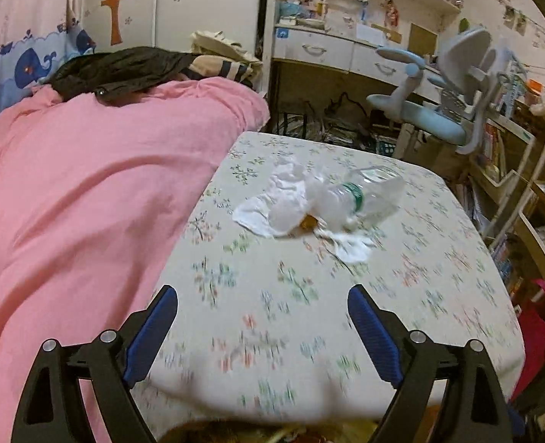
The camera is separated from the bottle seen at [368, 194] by 281 mm.
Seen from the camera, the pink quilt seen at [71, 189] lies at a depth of 184 mm.
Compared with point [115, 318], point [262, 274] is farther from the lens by 74 mm.
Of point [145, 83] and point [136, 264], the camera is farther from point [145, 83].
